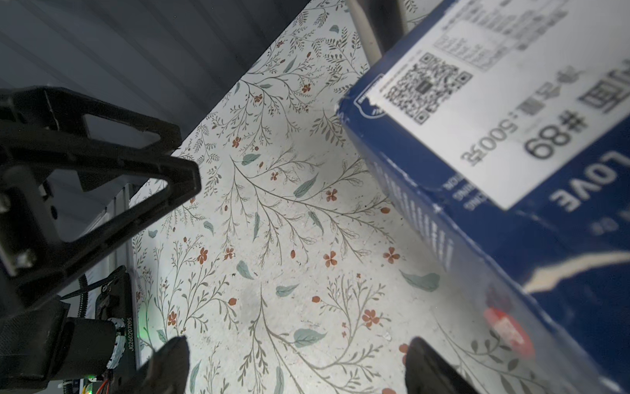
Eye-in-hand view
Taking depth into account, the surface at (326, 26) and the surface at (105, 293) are 50.4 cm apart.
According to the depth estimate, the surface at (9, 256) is 8.3 cm from the camera.
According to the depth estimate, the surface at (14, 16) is 32.4 cm from the camera.
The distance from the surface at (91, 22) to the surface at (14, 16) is 8.3 cm.
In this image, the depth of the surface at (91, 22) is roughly 36.7 cm.
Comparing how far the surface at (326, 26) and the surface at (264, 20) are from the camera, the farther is the surface at (264, 20).
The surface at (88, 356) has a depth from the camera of 28.5 cm.
